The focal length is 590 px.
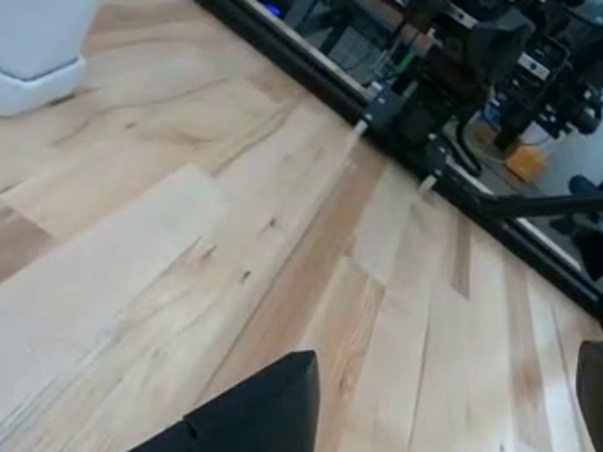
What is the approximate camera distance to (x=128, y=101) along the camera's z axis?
463 millimetres

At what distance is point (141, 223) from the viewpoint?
14.32 inches

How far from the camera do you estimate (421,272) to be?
543 millimetres

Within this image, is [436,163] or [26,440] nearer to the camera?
[26,440]

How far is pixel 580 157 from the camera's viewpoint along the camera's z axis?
4208 mm

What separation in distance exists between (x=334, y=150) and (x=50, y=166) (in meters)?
0.339

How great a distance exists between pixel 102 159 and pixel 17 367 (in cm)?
17.1

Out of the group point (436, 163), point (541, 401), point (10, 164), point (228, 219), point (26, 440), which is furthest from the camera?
point (436, 163)

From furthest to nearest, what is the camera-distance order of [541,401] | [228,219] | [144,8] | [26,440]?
[144,8] > [541,401] > [228,219] > [26,440]

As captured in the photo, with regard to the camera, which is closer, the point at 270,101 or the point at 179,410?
the point at 179,410

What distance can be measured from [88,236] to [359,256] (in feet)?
0.753

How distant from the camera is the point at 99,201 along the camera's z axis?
1.168 ft

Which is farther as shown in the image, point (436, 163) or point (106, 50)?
point (436, 163)

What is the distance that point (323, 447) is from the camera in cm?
30.5

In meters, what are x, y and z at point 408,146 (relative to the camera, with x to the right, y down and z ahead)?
(0.136, -0.099, 0.736)

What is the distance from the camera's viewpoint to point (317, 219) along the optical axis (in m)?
0.500

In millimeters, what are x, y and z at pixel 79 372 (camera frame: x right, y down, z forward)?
(-93, 63, 261)

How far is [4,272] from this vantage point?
282 millimetres

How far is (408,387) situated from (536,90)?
1.103ft

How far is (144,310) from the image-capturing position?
309mm

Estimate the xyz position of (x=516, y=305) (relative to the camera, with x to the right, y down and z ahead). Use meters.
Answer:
(0.238, 0.087, 0.624)

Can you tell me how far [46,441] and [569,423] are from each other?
429 mm

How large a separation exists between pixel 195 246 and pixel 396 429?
16.6cm
